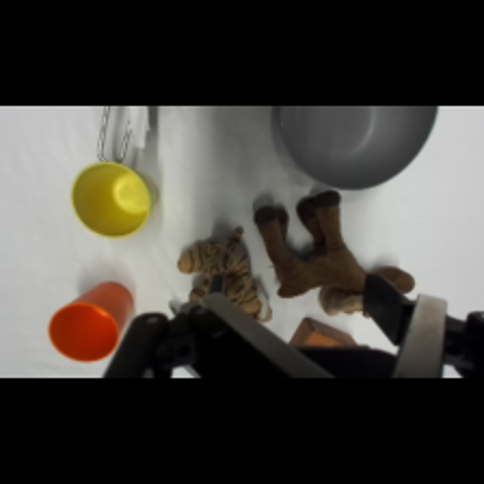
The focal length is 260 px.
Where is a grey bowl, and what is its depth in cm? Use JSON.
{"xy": [355, 143], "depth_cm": 35.0}
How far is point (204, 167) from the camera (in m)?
0.35
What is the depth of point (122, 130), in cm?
32.9
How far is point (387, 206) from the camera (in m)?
0.38
